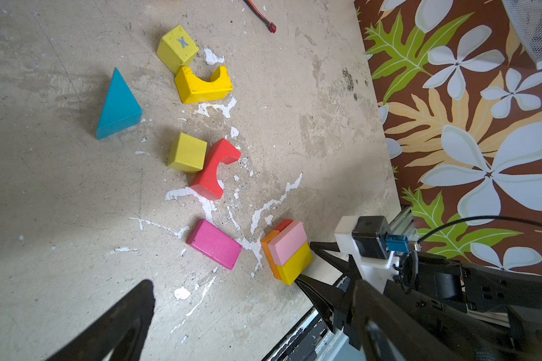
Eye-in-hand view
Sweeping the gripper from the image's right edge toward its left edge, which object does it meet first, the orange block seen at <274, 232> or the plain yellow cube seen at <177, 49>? The orange block
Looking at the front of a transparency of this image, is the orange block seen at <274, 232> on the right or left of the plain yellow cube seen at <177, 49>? Right
